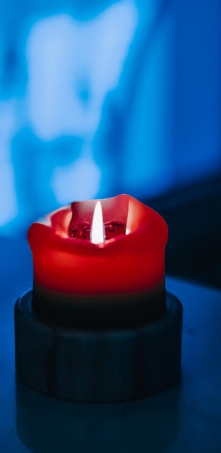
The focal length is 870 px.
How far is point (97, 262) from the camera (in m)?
0.469
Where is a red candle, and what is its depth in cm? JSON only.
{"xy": [103, 258], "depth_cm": 46.8}
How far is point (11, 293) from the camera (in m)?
0.652
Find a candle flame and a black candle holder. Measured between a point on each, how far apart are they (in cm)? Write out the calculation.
Candle flame: at (97, 226), depth ≈ 49.2 cm
Black candle holder: at (98, 354), depth ≈ 46.5 cm
Gap across the image ≈ 6.9 cm
Depth gap = 49.2 − 46.5 = 2.7 cm
Distance = √(gap across the image² + depth gap²) = √(6.9² + 2.7²) = 7.4 cm
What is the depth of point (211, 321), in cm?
58.9
